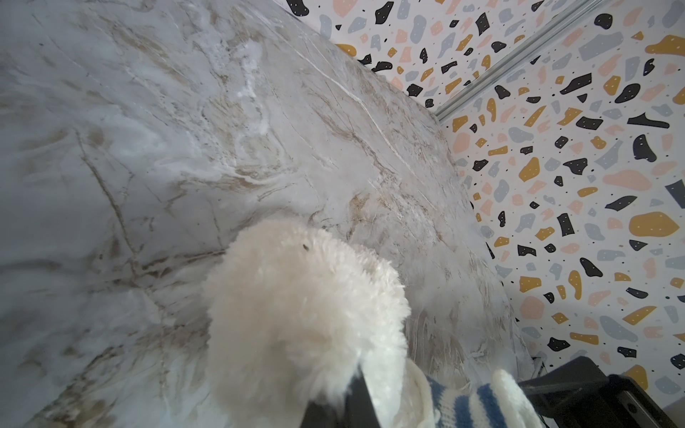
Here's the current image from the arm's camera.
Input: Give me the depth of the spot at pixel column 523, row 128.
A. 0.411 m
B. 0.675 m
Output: B
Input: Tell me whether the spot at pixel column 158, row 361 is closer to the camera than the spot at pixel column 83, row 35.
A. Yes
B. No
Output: A
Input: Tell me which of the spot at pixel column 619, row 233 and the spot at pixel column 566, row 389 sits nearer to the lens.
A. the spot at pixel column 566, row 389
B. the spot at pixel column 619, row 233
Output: A
